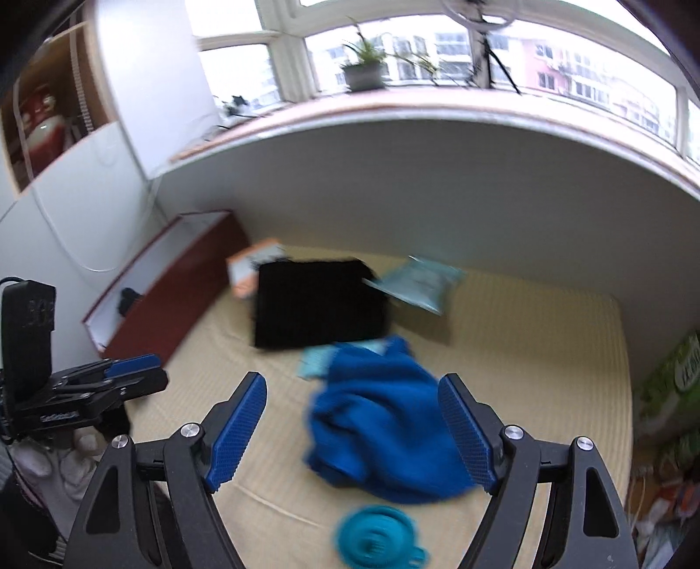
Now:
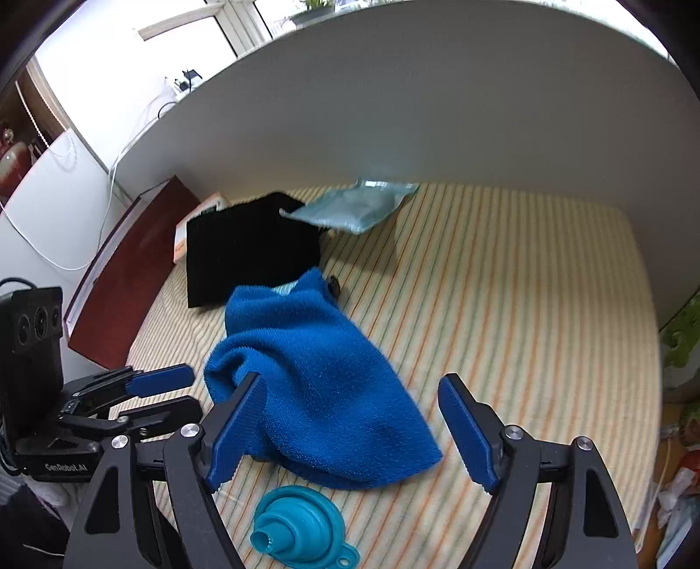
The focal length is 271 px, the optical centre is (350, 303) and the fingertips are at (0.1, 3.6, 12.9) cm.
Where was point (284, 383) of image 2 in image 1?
[390, 423]
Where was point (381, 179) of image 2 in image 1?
[433, 259]
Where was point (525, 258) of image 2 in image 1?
[541, 338]
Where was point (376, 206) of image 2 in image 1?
[439, 288]
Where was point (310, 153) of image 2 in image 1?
[376, 225]
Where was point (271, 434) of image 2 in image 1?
[377, 463]
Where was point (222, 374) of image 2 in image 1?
[326, 416]
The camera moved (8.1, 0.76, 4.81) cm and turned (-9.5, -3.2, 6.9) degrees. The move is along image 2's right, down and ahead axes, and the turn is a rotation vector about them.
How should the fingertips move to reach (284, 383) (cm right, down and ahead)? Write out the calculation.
Match in image 1: (390, 423)
Lens distortion: small
Without the rotation = (390, 423) rotated by (9.5, 3.2, -6.9) degrees = (414, 367)
Parallax in x = 414 - 284 = 130 px
Pixels from centre = 414 - 350 = 64 px
Depth = (focal length * move right - pixels from centre * move ahead) / parallax = (271 * 8.1 - 64 * 4.81) / 130 = (2195.1 - 307.84) / 130 = 1887.26 / 130 = 14.5 cm
Right of the camera ≈ -3.7 cm
Down from the camera ≈ 4.5 cm
From the fingertips = (right, down, depth) - fingertips = (-3.7, 4.5, 14.5) - (0.1, 3.6, 12.9) = (-3.8, 0.9, 1.6) cm
Between the fingers? maybe
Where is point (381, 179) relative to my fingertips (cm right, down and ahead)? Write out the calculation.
Match in image 1: (433, 259)
Lens distortion: small
Without the rotation = (433, 259) rotated by (9.5, 3.2, -6.9) degrees = (445, 198)
Parallax in x = 445 - 381 = 64 px
Pixels from centre = 445 - 350 = 95 px
Depth = (focal length * move right - pixels from centre * move ahead) / parallax = (271 * 8.1 - 95 * 4.81) / 64 = (2195.1 - 456.95) / 64 = 1738.15 / 64 = 27.2 cm
Right of the camera ≈ 3.4 cm
Down from the camera ≈ -13.5 cm
From the fingertips = (right, down, depth) - fingertips = (3.4, -13.5, 27.2) - (0.1, 3.6, 12.9) = (3.3, -17.1, 14.3) cm
Between the fingers? no
